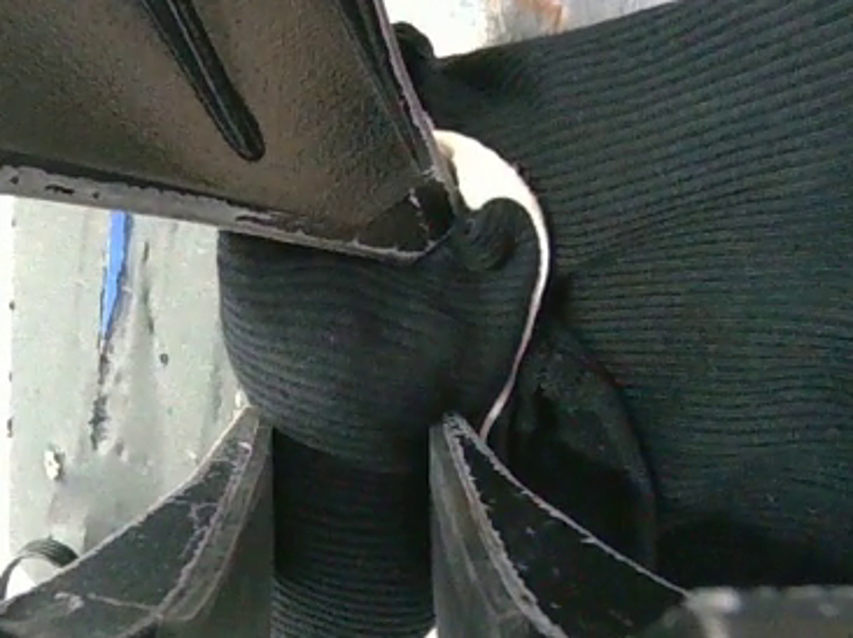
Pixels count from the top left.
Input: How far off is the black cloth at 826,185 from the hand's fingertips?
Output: about 78mm
